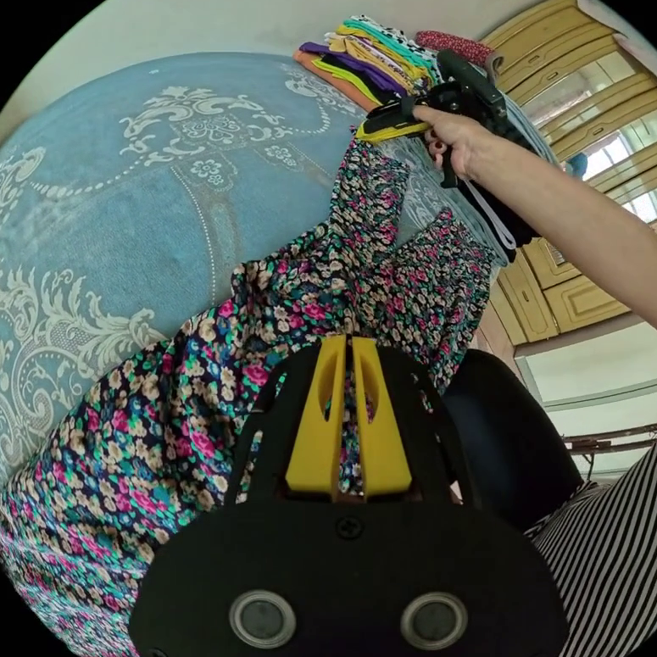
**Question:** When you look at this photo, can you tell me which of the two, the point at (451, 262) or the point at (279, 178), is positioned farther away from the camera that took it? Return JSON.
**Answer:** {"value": "point at (451, 262)"}

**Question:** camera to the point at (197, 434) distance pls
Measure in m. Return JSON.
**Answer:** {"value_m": 0.16}

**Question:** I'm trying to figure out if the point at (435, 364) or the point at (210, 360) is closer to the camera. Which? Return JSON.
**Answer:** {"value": "point at (210, 360)"}

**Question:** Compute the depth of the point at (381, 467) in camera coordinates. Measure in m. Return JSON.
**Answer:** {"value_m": 0.06}

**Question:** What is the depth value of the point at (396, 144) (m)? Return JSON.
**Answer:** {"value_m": 0.48}

